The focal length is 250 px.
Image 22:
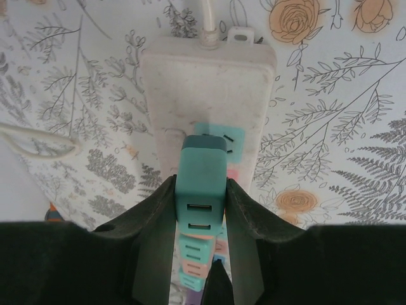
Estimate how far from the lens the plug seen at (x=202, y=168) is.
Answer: around 13 centimeters
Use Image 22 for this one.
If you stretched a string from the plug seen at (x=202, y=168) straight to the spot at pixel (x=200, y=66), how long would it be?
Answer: around 5 centimeters
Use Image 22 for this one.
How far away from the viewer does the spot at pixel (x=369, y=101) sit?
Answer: around 16 centimeters
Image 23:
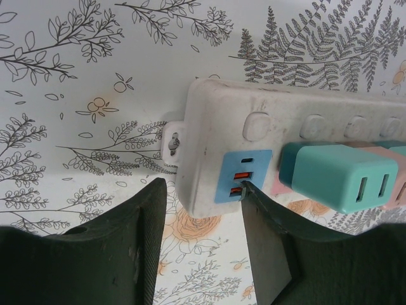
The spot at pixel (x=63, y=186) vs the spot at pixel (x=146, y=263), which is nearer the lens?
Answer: the spot at pixel (x=146, y=263)
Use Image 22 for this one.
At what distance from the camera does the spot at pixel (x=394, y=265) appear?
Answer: around 3 centimeters
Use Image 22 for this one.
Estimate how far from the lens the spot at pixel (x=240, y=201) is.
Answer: around 10 centimeters
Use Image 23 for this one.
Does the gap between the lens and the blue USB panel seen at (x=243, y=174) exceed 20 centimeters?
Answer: nope
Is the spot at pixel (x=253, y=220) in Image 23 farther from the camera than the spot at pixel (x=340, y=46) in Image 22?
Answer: nope
